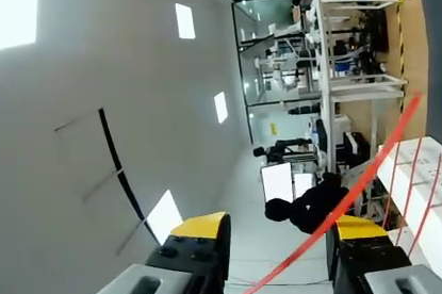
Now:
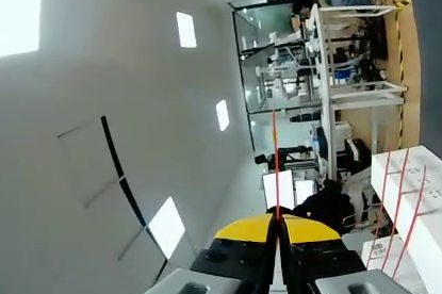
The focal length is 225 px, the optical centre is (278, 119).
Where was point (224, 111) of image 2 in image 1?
[222, 103]
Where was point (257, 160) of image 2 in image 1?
[255, 153]
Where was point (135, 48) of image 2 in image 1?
[133, 40]
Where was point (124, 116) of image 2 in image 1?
[122, 109]
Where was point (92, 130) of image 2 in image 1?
[89, 123]
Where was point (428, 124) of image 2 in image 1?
[436, 115]
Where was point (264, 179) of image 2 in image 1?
[263, 172]
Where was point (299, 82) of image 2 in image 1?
[298, 74]
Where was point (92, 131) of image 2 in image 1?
[89, 124]
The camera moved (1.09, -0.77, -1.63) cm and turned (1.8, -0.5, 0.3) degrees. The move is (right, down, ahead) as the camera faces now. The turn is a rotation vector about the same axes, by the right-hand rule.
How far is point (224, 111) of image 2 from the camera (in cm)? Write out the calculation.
In image 1: (222, 103)
Lens distortion: small
Without the rotation = (222, 103) rotated by (-1.8, 0.5, -0.3) degrees = (224, 110)
Shift in y = 110 - 111 = -1 px, too small to triangulate
Depth by eye: about 500.9 cm
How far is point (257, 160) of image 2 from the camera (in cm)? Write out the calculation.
In image 1: (255, 153)
Lens distortion: small
Without the rotation = (255, 153) rotated by (-1.8, 0.5, -0.3) degrees = (257, 160)
Shift in x = 257 - 257 = 0 px, too small to triangulate
Depth by eye: about 366.7 cm
